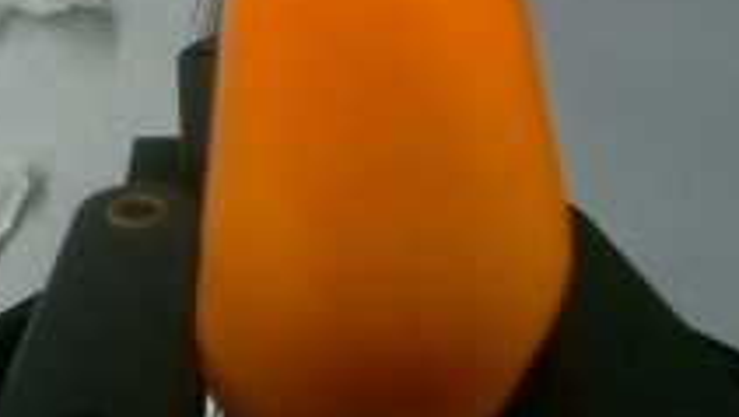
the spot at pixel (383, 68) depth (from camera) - 7 cm
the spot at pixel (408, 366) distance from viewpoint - 6 cm
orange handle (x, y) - (373, 141)
